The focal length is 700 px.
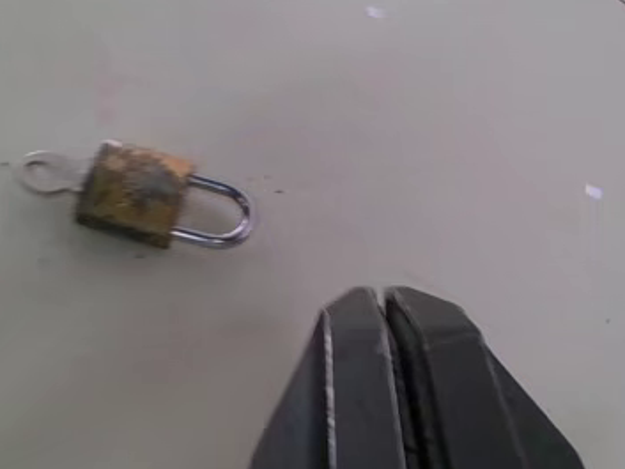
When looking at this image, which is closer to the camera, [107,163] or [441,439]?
[441,439]

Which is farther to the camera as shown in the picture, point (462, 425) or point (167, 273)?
point (167, 273)

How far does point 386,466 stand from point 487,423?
1.1cm

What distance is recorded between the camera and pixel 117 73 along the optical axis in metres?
0.168

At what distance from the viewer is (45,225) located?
144 mm

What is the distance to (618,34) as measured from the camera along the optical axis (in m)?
0.242

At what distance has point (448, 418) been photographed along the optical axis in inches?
2.53

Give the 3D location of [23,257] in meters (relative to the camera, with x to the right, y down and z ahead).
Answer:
(-0.057, 0.005, 0.139)

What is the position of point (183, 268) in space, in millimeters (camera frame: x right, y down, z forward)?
(-27, 7, 144)

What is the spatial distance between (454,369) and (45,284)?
0.309ft

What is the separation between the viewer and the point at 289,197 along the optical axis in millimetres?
158

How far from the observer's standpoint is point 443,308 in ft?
0.264

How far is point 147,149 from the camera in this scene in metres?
0.155

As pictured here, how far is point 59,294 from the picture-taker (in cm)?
13.6

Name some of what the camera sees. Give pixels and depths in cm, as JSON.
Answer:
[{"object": "padlock", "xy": [146, 195], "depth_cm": 14.7}]

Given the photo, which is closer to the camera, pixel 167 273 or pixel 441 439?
pixel 441 439

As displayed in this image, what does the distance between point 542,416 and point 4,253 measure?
0.362 ft
